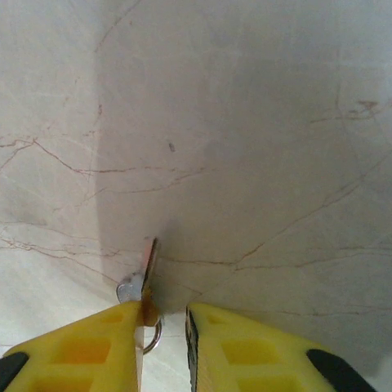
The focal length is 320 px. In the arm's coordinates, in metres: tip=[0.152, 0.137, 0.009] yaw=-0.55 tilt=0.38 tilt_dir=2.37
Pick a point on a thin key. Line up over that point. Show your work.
Thin key: pixel (148, 267)
Spot straight below the gripper: (167, 313)
Gap right in the image ~ -0.006 m
Gap up in the image ~ 0.015 m
Image right, in the arm's axes = (cos(yaw), sin(yaw)) = (cos(-0.55), sin(-0.55)) = (0.853, -0.523)
Image up, in the arm's axes = (-sin(yaw), cos(yaw)) = (0.523, 0.853)
Move = gap right * image right + gap up * image up = -0.006 * (0.853, -0.523) + 0.015 * (0.523, 0.853) = (0.003, 0.016) m
New position = tip + move = (0.152, 0.137) + (0.003, 0.016) = (0.155, 0.153) m
Distance to move = sqrt(0.003**2 + 0.016**2) = 0.016 m
Lined up before the move (within 0.02 m)? 0.016 < 0.02, so yes
